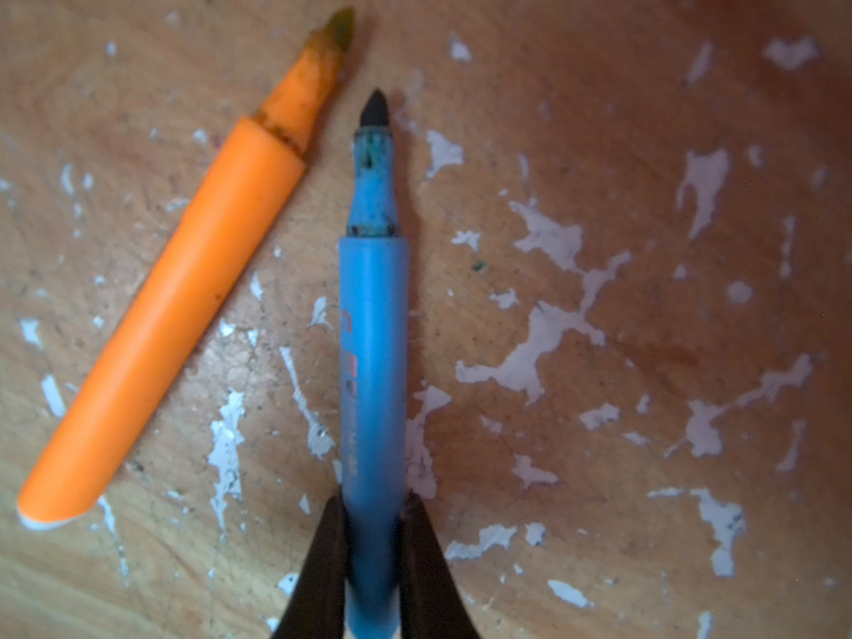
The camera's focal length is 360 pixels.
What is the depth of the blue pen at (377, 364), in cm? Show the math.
Actual size: about 1.4 cm
Endpoints: (341, 364), (406, 364)
Apparent size = 406 - 341 = 65 px
Depth = focal length * actual size / apparent size = 360 * 1.4 / 65 = 7.8 cm
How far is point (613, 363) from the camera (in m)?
0.092
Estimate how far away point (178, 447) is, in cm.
9.3
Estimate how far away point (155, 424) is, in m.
0.091
